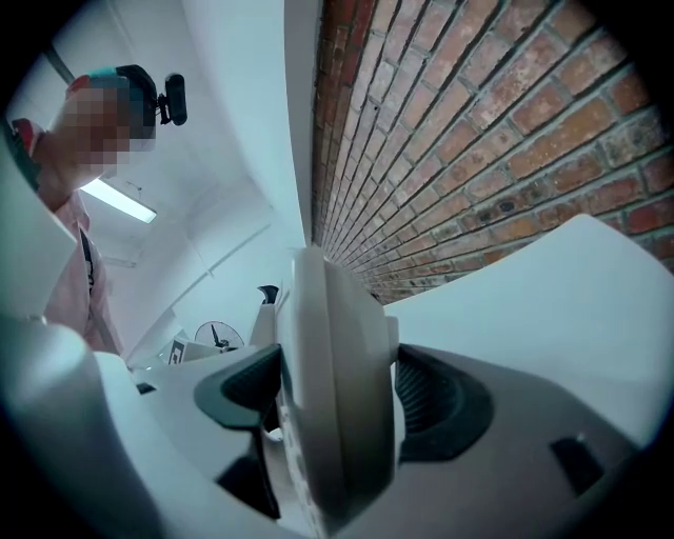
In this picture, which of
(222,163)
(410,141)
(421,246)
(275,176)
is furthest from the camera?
(222,163)

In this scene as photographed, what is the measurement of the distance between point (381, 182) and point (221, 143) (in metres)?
2.340

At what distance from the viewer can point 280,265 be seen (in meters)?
2.275

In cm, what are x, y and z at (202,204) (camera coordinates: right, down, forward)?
(-226.7, -108.4, 214.5)

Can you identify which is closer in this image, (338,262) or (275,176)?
(275,176)

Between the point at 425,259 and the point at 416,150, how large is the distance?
0.390 meters

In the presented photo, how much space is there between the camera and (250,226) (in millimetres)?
2292

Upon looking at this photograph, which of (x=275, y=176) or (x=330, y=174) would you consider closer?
(x=330, y=174)

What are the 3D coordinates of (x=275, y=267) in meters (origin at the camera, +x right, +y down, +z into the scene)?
(-0.890, -0.004, 2.264)

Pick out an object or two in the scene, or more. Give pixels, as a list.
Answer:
- telephone [331,405]

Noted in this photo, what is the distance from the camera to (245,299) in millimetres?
2161

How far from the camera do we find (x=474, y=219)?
0.312m

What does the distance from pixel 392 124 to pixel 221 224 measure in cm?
280.4

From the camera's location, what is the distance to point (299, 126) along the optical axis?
481 mm

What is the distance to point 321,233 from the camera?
1.612 metres

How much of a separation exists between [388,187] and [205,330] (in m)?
2.592

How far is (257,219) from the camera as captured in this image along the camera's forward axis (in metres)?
2.318

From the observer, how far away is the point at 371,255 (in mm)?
964
